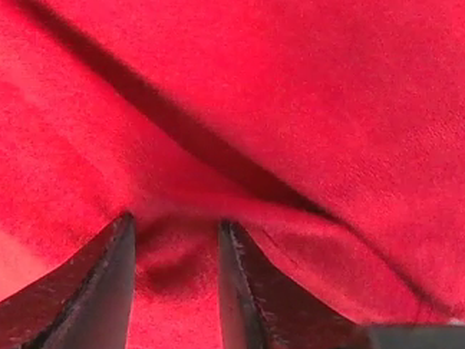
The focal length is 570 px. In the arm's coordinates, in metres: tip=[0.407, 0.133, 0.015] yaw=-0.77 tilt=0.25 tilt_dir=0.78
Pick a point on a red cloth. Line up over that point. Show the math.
Red cloth: at (352, 42)
Spot straight below the gripper: (173, 227)
Offset right in the picture ≈ 0.039 m
Offset up in the picture ≈ 0.052 m
Picture right, in the arm's axes = (cos(yaw), sin(yaw)) = (cos(-0.77), sin(-0.77)) = (0.718, -0.696)
Picture up, in the arm's axes = (-sin(yaw), cos(yaw)) = (0.696, 0.718)
Move = offset right · picture right + offset up · picture up = 0.039 · (0.718, -0.696) + 0.052 · (0.696, 0.718) = (0.064, 0.010) m
New position = tip + move = (0.407, 0.133) + (0.064, 0.010) = (0.471, 0.143) m
Length of the move = √(0.064² + 0.010²) = 0.065 m
Lined up before moving (within 0.02 m)? 0.065 ≥ 0.02, so no
